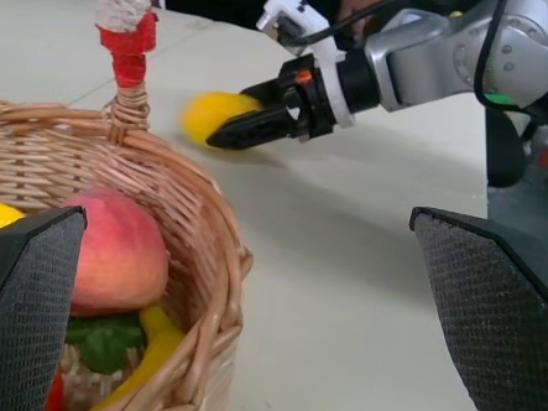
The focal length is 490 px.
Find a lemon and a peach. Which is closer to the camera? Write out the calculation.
Lemon: at (209, 110), depth ~ 41.8 cm
Peach: at (121, 274), depth ~ 21.8 cm
Depths: 21.8 < 41.8
Closer: peach
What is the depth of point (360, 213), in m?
0.373
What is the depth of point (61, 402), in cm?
19.9
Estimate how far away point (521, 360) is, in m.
0.068
